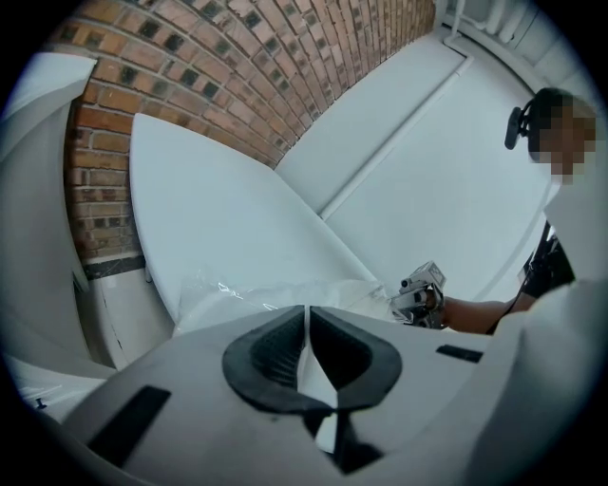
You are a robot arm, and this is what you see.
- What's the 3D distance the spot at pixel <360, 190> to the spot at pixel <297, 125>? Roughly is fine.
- Approx. 18 inches
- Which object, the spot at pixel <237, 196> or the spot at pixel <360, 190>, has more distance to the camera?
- The spot at pixel <360, 190>
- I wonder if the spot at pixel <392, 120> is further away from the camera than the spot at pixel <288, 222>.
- Yes
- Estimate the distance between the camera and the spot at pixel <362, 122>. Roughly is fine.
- Approx. 23 inches
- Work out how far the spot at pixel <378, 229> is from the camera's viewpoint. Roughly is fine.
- Approx. 24 inches
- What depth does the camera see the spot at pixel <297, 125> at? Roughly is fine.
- Approx. 24 inches
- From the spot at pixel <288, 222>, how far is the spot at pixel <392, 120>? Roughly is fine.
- Approx. 29 inches
